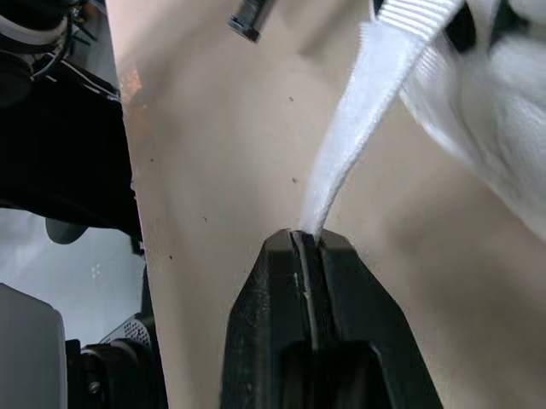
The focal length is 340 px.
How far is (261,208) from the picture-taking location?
170 millimetres

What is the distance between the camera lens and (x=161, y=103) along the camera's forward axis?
0.25 m

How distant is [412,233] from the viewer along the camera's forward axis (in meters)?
0.12

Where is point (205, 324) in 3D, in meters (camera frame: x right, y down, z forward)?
(-0.036, 0.061, 0.174)

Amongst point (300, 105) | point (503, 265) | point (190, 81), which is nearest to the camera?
point (503, 265)

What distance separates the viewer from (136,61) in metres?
0.29

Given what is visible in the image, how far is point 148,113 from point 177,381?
18.9 centimetres

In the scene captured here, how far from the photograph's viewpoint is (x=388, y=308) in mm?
65

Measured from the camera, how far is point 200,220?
198 millimetres

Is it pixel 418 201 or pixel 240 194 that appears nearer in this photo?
pixel 418 201

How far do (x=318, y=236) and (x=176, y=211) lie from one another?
0.490 ft

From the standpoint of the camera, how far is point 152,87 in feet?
0.87

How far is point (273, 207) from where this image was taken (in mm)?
165

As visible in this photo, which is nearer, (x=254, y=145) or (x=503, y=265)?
(x=503, y=265)

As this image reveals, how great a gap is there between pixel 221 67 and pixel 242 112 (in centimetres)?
4.4

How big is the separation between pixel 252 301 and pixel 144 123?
0.753 ft

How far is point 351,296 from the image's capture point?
6.4 cm

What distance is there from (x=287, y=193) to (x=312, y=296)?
0.327 ft

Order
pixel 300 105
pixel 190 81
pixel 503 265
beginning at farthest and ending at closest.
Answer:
pixel 190 81 → pixel 300 105 → pixel 503 265

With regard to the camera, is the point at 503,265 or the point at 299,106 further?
the point at 299,106

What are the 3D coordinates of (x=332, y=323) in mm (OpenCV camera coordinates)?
(11, 21, 60)

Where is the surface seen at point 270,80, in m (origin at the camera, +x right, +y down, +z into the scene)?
(-0.002, -0.071, 0.186)

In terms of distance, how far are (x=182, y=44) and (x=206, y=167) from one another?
11.5cm
